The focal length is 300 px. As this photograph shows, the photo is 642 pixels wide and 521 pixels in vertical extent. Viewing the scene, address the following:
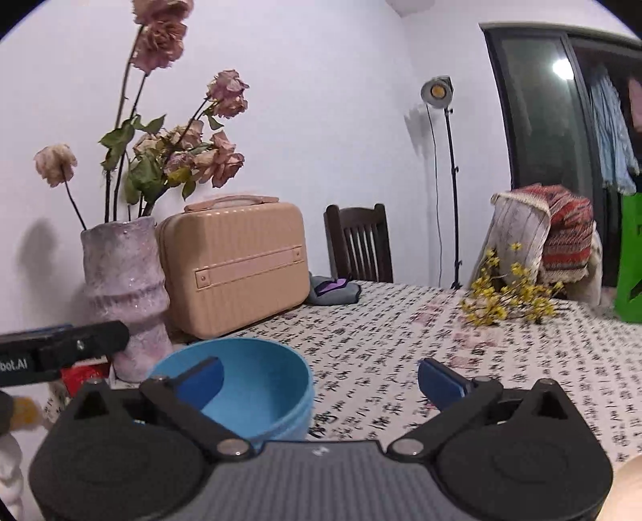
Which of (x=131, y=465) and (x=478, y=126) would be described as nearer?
(x=131, y=465)

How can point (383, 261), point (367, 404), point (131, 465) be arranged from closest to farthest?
point (131, 465), point (367, 404), point (383, 261)

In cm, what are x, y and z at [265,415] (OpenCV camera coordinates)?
(-6.0, 13.5, 29.6)

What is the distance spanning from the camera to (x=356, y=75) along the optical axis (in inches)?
45.64

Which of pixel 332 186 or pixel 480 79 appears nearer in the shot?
pixel 332 186

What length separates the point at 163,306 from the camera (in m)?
0.418

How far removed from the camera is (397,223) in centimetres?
156.3

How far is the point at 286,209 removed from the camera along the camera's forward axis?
63.5cm

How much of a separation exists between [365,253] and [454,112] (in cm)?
134.0

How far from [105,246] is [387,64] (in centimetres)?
182.4

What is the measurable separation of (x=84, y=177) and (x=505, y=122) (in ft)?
7.291

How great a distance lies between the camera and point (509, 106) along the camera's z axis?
4.860ft

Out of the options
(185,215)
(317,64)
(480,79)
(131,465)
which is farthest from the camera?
(480,79)

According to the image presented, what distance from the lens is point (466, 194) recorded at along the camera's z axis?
171.9 cm

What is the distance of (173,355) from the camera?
0.890 ft

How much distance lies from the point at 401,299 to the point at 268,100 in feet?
2.358

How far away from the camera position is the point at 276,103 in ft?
2.672

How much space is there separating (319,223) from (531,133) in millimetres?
1747

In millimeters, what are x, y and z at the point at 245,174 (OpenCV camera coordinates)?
(-212, -318, 767)

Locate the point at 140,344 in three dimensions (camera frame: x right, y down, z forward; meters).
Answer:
(-0.279, 0.085, 0.394)

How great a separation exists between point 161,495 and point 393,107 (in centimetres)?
186.2

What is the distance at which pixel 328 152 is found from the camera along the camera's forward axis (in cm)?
104.6

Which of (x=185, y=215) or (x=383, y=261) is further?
(x=383, y=261)
